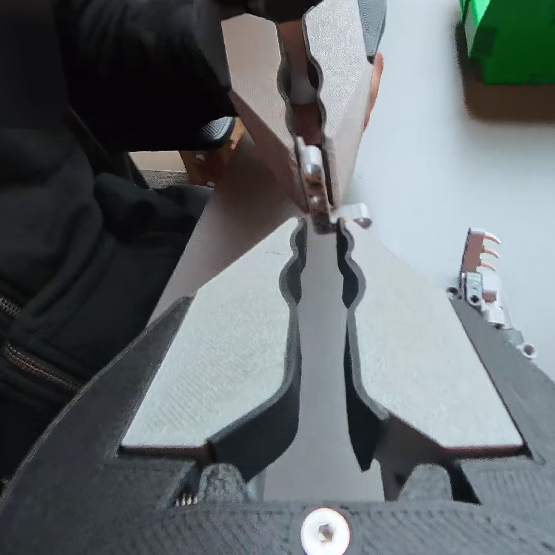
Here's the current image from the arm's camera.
camera depth of pixel 338,38:
169 mm
farther from camera (pixel 485,399 vs pixel 263,293):
Pixel 263,293
more distant of pixel 358,73 / pixel 451,348:
Pixel 358,73
pixel 411,288 observed depth:
96 mm
